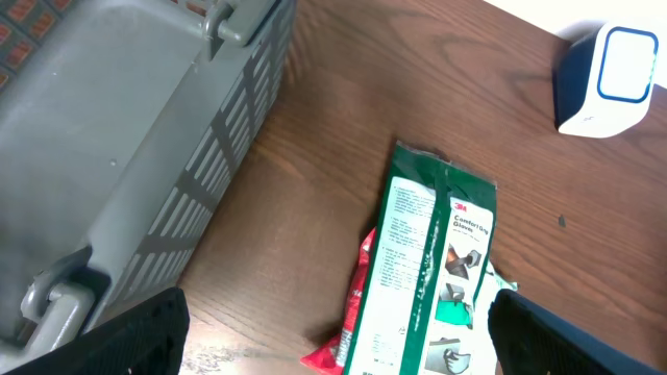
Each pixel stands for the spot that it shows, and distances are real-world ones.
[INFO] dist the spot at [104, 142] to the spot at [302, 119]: 22 cm
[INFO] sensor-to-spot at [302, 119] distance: 41 cm
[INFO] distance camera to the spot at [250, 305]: 36 cm
